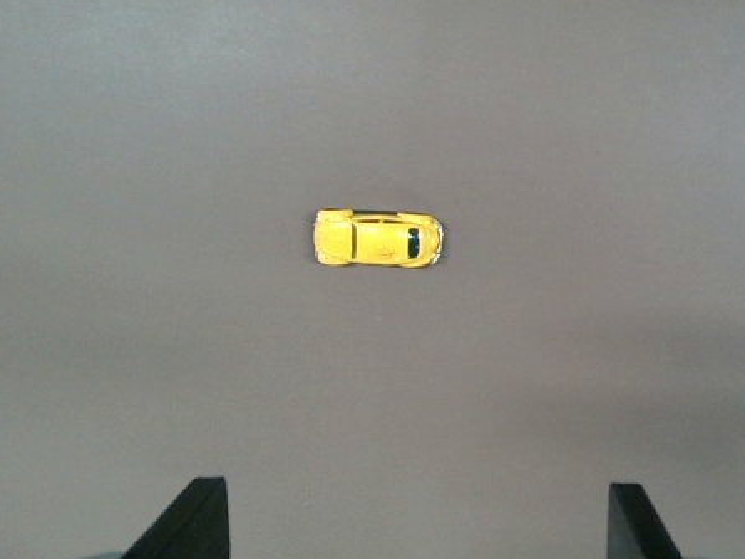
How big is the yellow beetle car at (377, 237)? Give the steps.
Real span ≈ 10.8 cm
Endpoints: (313, 236), (442, 239)
Apparent span = √((442 − 313)² + (239 − 236)²) = 129 px
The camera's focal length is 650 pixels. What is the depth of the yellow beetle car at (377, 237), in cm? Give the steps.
Distance from the camera = focal length × real span / apparent span = 650 × 10.8 / 129 = 54.4 cm
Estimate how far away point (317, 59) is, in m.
0.542
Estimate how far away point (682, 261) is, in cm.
57.5
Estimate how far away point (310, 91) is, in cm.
54.7
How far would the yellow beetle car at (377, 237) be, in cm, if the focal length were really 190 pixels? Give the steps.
Distance from the camera = focal length × real span / apparent span = 190 × 10.8 / 129 = 15.9 cm
